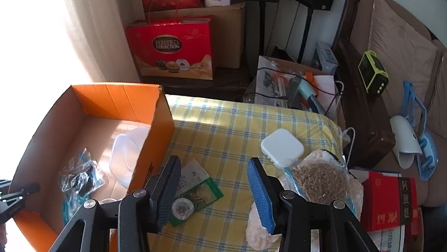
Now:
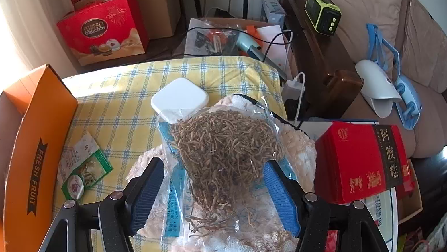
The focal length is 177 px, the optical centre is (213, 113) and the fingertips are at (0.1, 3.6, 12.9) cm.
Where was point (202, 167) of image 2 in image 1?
[316, 200]
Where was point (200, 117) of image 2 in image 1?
[312, 167]
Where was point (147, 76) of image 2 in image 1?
[248, 118]
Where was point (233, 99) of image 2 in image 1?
[323, 154]
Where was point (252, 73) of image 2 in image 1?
[328, 131]
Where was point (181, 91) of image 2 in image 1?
[286, 141]
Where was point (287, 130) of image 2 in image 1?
[350, 178]
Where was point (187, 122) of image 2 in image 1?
[303, 169]
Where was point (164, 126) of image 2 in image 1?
[288, 171]
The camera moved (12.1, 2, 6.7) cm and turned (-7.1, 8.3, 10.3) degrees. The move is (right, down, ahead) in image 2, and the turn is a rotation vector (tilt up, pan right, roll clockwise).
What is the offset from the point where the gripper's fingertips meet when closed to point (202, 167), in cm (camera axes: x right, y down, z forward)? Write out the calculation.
Match in image 1: (316, 200)
Lens distortion: too large to triangulate
Depth ≈ 12.7 cm
Right of the camera = (x - centre x) × depth / focal length = (202 - 213) × 12.7 / 177 = -0.8 cm
Down from the camera = (y - centre y) × depth / focal length = (167 - 113) × 12.7 / 177 = 3.9 cm
From the fingertips = (right, down, depth) - fingertips = (-0.8, 3.9, 12.7) - (0.1, 3.6, 12.9) = (-0.9, 0.3, -0.2) cm
Is that point where the fingertips would close? yes
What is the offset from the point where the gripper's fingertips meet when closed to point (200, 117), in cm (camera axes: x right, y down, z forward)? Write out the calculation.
Match in image 1: (312, 167)
Lens distortion: too large to triangulate
Depth ≈ 15.9 cm
Right of the camera = (x - centre x) × depth / focal length = (200 - 213) × 15.9 / 177 = -1.2 cm
Down from the camera = (y - centre y) × depth / focal length = (117 - 113) × 15.9 / 177 = 0.4 cm
From the fingertips = (right, down, depth) - fingertips = (-1.2, 0.4, 15.9) - (0.1, 3.6, 12.9) = (-1.3, -3.2, 3.0) cm
Is that point where the fingertips would close? no
